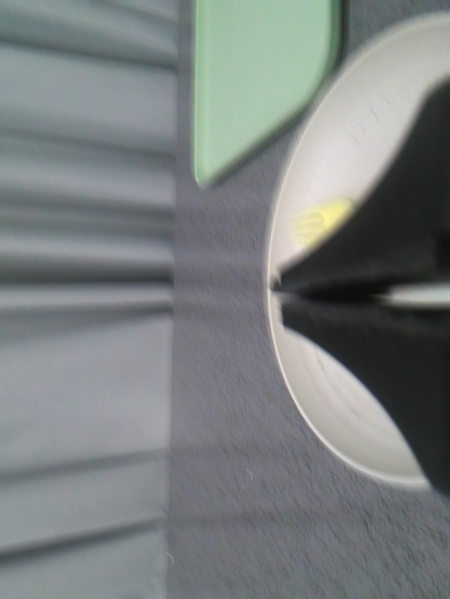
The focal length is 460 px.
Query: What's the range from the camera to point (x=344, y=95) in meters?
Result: Estimated at 0.247 meters.
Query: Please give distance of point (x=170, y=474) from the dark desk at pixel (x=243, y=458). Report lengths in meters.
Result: Roughly 0.266 meters in a straight line.
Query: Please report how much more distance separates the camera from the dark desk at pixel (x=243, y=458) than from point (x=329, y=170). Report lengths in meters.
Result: 0.133 meters.
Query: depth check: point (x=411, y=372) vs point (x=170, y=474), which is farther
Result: That would be point (x=170, y=474).
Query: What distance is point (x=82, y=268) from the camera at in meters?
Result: Point (x=82, y=268) sits about 0.638 meters away.
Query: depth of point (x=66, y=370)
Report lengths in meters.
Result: It's roughly 0.609 meters from the lens.
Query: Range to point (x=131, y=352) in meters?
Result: Looks like 0.641 meters.
